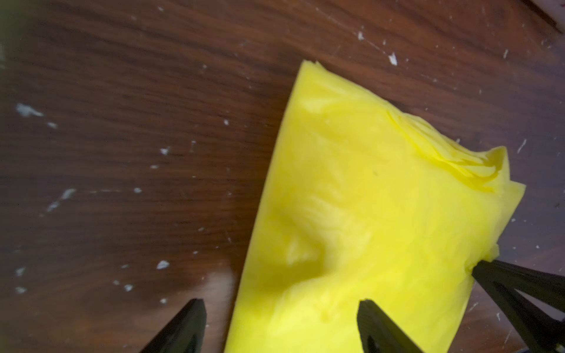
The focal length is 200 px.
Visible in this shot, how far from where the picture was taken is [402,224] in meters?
0.125

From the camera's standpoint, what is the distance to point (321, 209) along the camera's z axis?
0.367 feet

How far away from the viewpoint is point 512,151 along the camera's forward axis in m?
0.168

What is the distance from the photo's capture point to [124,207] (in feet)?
0.292

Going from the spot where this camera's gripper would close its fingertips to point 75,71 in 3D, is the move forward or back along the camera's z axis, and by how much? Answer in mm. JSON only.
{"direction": "back", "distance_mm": 22}

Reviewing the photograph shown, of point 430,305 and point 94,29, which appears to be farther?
point 430,305

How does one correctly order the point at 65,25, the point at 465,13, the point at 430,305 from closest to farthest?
the point at 65,25, the point at 465,13, the point at 430,305

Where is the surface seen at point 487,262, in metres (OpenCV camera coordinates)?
(0.177, 0.059, 0.170)

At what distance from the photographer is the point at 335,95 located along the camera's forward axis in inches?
3.98

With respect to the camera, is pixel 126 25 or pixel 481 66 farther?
pixel 481 66

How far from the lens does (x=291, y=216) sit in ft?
0.369

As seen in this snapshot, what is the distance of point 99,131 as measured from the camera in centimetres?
8.0

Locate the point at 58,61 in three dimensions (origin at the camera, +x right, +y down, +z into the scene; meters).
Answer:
(-0.081, -0.043, 0.071)

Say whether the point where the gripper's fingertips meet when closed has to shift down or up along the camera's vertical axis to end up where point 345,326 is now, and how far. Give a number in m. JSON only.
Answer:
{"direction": "down", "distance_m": 0.036}

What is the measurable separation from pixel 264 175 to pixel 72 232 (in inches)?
3.42

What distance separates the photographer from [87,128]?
7.8cm

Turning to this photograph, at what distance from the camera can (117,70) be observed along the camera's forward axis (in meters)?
0.077

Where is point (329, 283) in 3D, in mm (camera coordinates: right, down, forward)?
(29, 55, 124)

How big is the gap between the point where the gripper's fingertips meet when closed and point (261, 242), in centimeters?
3.1

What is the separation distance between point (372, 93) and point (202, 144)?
0.306 feet

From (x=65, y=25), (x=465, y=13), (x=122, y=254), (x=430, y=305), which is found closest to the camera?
(x=65, y=25)

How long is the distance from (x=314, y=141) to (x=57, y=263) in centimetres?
12.8

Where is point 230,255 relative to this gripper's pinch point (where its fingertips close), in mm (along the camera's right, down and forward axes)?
(-30, -15, 16)

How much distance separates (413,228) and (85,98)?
179mm

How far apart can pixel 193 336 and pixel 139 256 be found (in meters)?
0.045

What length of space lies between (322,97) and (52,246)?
136mm
